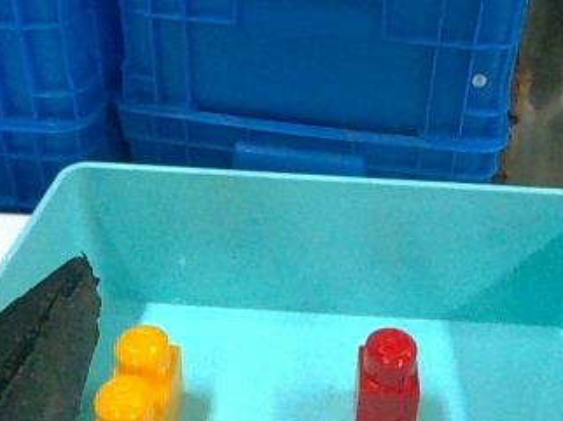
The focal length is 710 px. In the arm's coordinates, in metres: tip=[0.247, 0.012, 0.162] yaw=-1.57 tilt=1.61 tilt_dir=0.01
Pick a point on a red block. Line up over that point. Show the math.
Red block: at (385, 386)
Where the gripper would land: below the image
Offset right in the image ≈ 0.027 m
Offset up in the image ≈ 0.170 m
Image right, in the arm's axes = (cos(yaw), sin(yaw)) = (cos(-1.57), sin(-1.57)) = (0.001, -1.000)
Image up, in the arm's axes = (-sin(yaw), cos(yaw)) = (1.000, 0.001)
Move = offset right × image right + offset up × image up = 0.027 × (0.001, -1.000) + 0.170 × (1.000, 0.001) = (0.170, -0.027) m
Target = tip + move = (0.247, 0.012) + (0.170, -0.027) = (0.417, -0.015) m
Distance to move = √(0.170² + (-0.027)²) = 0.172 m
Lined up to begin with (within 0.02 m)? 0.172 ≥ 0.02, so no
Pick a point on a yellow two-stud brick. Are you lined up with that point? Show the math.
Yellow two-stud brick: at (133, 409)
Where the gripper would land: below the image
Offset right in the image ≈ -0.087 m
Offset up in the image ≈ 0.133 m
Image right, in the arm's axes = (cos(yaw), sin(yaw)) = (cos(-1.57), sin(-1.57)) = (0.001, -1.000)
Image up, in the arm's axes = (-sin(yaw), cos(yaw)) = (1.000, 0.001)
Move = offset right × image right + offset up × image up = -0.087 × (0.001, -1.000) + 0.133 × (1.000, 0.001) = (0.133, 0.087) m
Target = tip + move = (0.247, 0.012) + (0.133, 0.087) = (0.380, 0.099) m
Distance to move = √(0.133² + 0.087²) = 0.159 m
Lined up (within 0.02 m)? 0.159 ≥ 0.02, so no
